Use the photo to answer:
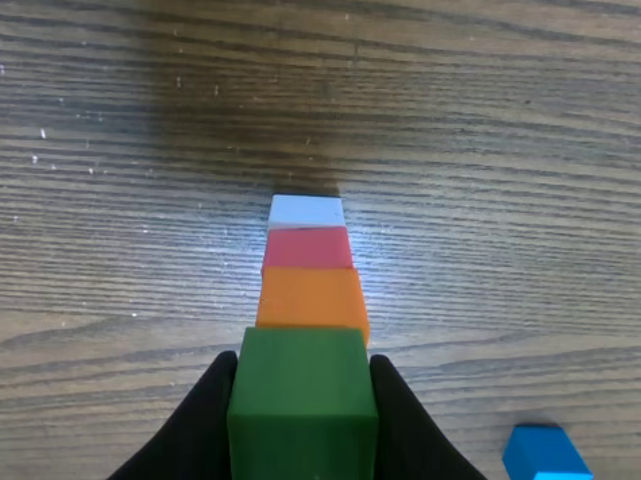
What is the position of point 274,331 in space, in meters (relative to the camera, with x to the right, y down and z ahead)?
(-0.010, 0.020, 0.095)

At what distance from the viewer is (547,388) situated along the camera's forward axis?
213mm

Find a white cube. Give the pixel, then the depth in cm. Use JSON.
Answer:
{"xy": [305, 209], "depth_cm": 15.7}

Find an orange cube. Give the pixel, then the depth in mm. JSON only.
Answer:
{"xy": [309, 295], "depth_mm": 110}

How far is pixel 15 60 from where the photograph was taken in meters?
0.145

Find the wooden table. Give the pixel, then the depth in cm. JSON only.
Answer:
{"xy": [34, 158], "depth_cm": 15.8}

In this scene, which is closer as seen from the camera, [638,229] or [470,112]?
[470,112]

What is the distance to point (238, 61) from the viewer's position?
0.148 metres

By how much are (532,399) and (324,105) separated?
17.1 centimetres

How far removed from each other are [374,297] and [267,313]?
0.091 meters

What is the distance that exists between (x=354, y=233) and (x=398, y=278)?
2.8cm

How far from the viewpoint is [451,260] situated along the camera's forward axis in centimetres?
18.2

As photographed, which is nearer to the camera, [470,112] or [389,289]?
[470,112]

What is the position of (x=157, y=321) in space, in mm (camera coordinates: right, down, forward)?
(-71, 36, 190)

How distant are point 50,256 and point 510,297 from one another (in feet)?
0.630

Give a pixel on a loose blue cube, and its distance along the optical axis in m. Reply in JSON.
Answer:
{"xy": [544, 452], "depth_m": 0.210}

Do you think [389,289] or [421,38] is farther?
[389,289]

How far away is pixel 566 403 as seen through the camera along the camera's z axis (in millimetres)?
217

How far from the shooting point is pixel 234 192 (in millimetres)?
167

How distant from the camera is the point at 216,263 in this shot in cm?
17.9

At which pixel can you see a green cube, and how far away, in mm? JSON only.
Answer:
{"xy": [302, 406], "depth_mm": 79}

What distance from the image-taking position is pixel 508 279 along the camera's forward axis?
0.613 ft

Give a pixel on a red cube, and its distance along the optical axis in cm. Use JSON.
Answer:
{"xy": [309, 248], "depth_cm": 13.2}
